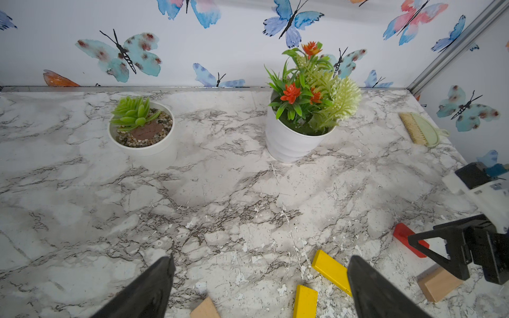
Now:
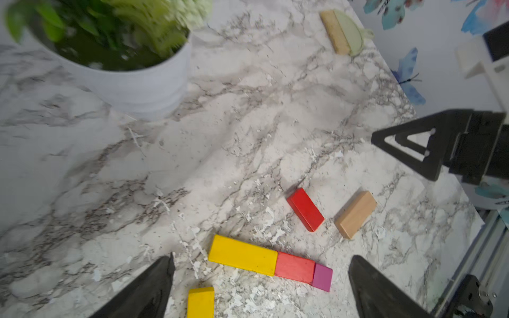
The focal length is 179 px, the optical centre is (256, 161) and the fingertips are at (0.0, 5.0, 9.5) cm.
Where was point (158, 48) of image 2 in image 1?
[318, 126]
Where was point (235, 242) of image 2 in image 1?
[334, 261]
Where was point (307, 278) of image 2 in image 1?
out of view
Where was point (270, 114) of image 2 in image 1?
[360, 176]
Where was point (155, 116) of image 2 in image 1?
[286, 160]
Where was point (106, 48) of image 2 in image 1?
[292, 121]
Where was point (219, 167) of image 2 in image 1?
[322, 203]
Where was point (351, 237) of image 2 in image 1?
[436, 303]
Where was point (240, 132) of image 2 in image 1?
[337, 183]
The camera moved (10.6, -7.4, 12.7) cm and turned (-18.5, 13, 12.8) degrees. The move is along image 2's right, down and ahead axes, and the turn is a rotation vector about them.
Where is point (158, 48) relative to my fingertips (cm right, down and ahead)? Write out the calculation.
In image 1: (318, 126)
Lens distortion: small
Corrected for the turn = (318, 126) rotated by (18.5, -13, -12.8) degrees = (264, 53)
Parallax in x = 264 − 158 = 106 px
Pixels from centre = 264 − 256 = 8 px
Depth = (focal length × move right − pixels from centre × move ahead) ÷ parallax = (179 × 10.6 − 8 × 12.7) ÷ 106 = (1897.4 − 101.6) ÷ 106 = 1795.8 ÷ 106 = 16.9 cm
Right of the camera ≈ -9.3 cm
Down from the camera ≈ -10.1 cm
Offset = (right, down, depth) − fingertips = (-9.3, -10.1, 16.9) − (0.0, 5.0, 9.5) = (-9.3, -15.1, 7.4) cm
Between the fingers? no
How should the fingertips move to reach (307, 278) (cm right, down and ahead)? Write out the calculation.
In image 1: out of view, so can't triangulate
Estimated depth ≈ 25.5 cm
Right of the camera ≈ 7.2 cm
Down from the camera ≈ 15.5 cm
Offset = (right, down, depth) − fingertips = (7.2, 15.5, 25.5) − (0.0, 5.0, 9.5) = (7.2, 10.5, 16.0) cm
Between the fingers? no
